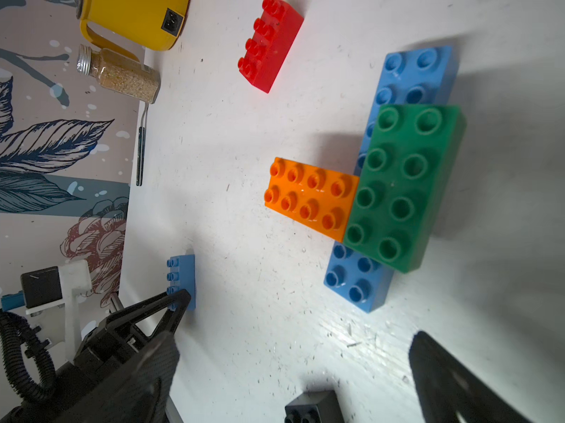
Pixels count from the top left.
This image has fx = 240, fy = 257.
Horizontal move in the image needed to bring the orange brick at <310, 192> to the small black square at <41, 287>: left.
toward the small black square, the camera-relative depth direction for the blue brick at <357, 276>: farther
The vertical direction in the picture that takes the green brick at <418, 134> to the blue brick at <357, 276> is down.
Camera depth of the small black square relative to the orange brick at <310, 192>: farther.
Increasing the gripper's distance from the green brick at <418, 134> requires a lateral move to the left.
